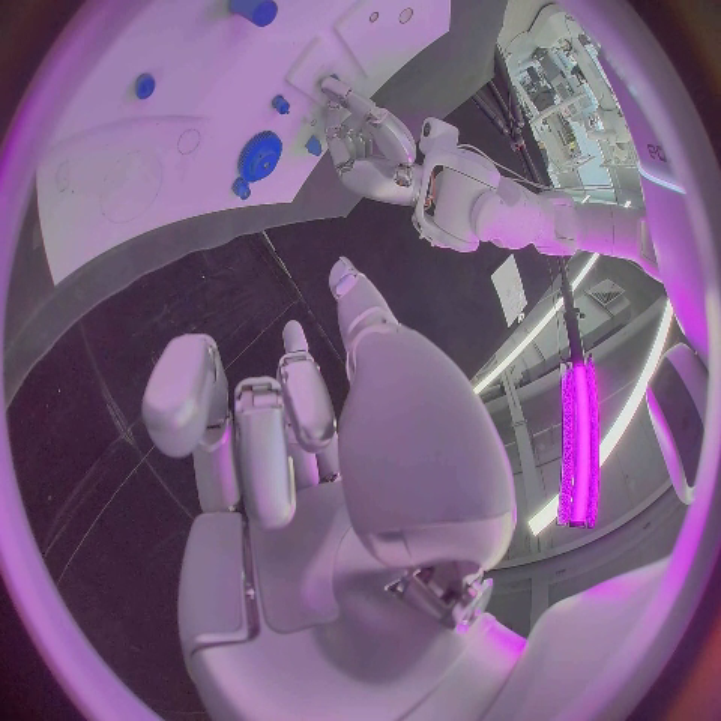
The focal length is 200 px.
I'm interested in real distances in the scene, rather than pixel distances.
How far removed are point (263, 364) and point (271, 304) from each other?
0.246m

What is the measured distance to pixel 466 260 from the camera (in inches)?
37.96

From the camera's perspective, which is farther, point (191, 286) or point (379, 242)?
point (379, 242)

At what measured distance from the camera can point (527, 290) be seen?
3.313 feet

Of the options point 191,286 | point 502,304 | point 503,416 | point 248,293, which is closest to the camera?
point 191,286

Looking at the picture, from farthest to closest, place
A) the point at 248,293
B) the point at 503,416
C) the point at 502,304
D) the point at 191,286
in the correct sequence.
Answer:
1. the point at 503,416
2. the point at 502,304
3. the point at 248,293
4. the point at 191,286

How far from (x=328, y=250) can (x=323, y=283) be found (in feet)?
0.446

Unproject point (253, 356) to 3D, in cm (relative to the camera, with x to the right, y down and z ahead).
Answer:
(-40.6, -0.9, 75.6)

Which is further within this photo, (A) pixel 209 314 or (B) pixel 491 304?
(B) pixel 491 304

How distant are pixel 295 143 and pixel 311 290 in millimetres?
784

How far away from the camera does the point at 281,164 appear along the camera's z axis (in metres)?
0.250

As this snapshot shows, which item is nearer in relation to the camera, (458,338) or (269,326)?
(269,326)

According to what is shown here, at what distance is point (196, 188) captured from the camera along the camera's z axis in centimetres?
16.0

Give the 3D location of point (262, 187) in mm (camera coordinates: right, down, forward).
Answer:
(-148, -222, 261)

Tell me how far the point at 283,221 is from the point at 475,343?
1.134 meters

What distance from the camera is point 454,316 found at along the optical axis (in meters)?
1.047

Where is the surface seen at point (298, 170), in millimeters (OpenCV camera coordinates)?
(-100, -271, 294)

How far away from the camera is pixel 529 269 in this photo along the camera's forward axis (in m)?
0.975

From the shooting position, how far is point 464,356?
111.1cm

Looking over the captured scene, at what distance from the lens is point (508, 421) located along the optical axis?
228.2cm

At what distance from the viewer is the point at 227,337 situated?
0.703 metres

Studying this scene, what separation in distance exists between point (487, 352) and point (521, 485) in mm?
2019

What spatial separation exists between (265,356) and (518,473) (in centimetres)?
307.8
